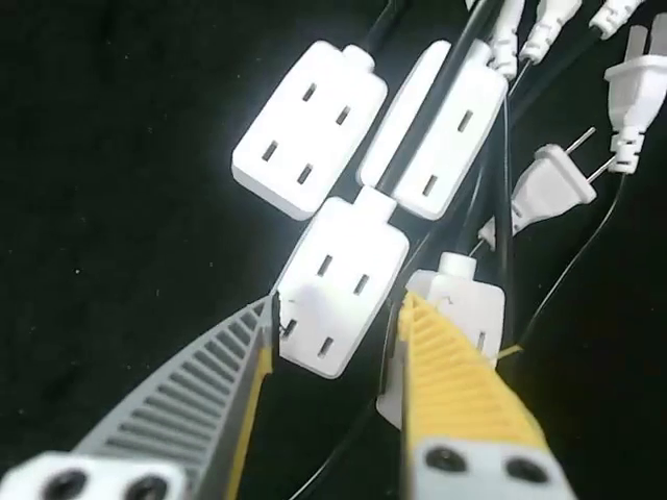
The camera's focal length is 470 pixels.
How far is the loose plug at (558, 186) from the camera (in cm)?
16.8
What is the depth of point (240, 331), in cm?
11.1
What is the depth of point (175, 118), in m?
0.159
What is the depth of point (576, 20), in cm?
17.7
